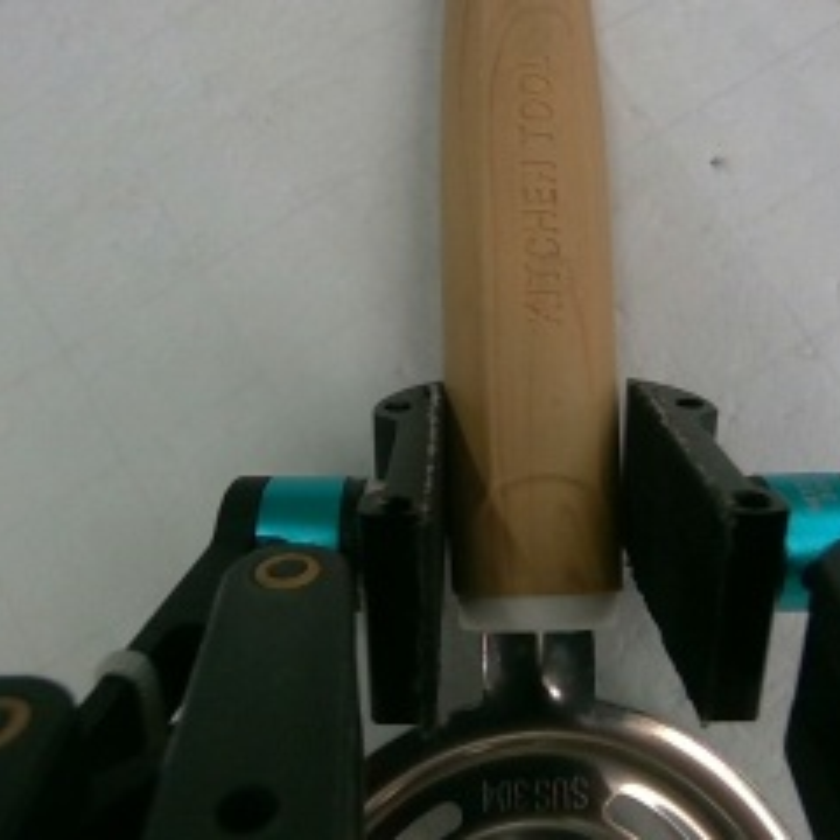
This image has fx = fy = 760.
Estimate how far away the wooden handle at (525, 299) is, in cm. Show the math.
True span ≈ 2.0 cm
Endpoints: (447, 301), (612, 297)
Apparent span = √((612 - 447)² + (301 - 297)²) = 165 px
Depth = focal length × true span / apparent span = 760 × 2.0 / 165 = 9.2 cm
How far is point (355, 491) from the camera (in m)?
0.075
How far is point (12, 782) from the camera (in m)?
0.046
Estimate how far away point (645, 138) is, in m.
0.116
